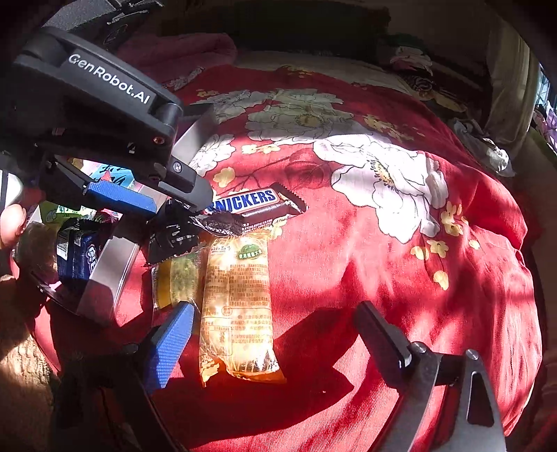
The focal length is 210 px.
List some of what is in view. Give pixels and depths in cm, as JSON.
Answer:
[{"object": "box", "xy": [108, 275], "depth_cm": 12.4}, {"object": "yellow cake packet", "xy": [237, 306], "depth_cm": 11.3}]

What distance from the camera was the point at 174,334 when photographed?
86 millimetres

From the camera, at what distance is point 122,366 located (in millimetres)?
53

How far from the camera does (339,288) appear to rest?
0.133 m

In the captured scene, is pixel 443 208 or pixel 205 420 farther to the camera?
pixel 443 208

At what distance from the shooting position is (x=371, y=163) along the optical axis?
0.590 ft

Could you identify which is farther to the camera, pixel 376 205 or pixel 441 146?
pixel 441 146

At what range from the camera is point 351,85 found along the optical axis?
0.431 m

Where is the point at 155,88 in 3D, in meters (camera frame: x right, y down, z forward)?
(-0.041, -0.053, 0.050)

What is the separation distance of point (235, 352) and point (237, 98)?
1.337 feet

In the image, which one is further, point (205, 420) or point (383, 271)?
point (383, 271)

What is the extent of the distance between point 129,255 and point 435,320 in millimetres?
236

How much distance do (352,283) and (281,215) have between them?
0.069 meters

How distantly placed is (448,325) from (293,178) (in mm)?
169

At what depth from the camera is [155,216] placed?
0.483ft

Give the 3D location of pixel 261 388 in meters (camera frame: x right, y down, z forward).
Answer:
(-0.008, 0.080, 0.098)

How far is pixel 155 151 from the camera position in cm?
6.8

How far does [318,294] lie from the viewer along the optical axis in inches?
5.17
